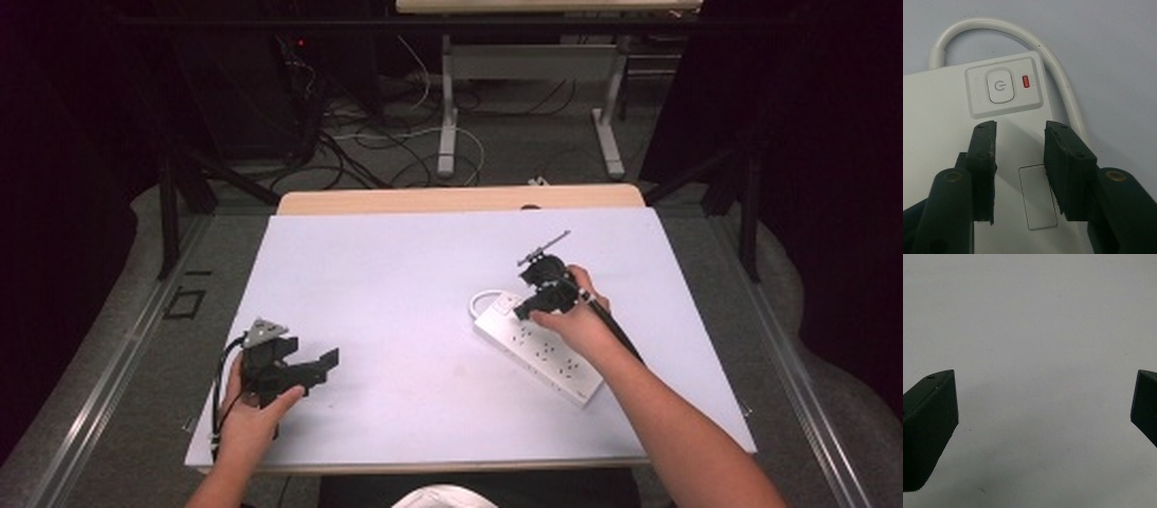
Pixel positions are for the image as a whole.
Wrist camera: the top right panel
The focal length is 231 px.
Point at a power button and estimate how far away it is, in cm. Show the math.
Pixel: (998, 86)
Edges: (988, 87), (1012, 84)
Size in pixels = sqrt((1012 - 988)^2 + (87 - 84)^2) = 24 px
Actual size: about 1.3 cm
Distance from the camera = focal length * actual size / size in pixels = 231 * 1.3 / 24 = 12.5 cm
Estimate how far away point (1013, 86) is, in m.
0.119
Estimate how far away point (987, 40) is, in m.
0.155
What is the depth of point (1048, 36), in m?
0.152
